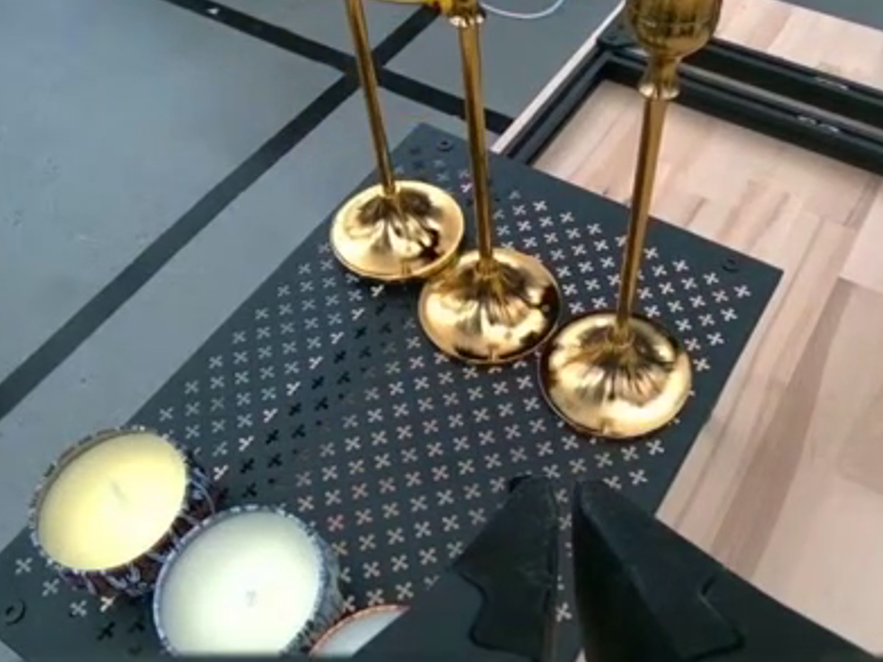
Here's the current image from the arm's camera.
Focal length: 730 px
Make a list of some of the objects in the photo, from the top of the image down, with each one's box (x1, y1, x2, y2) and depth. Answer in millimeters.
1. candle in patterned tin: [32, 427, 215, 596]; 266 mm
2. candle in patterned tin: [154, 506, 343, 655]; 251 mm

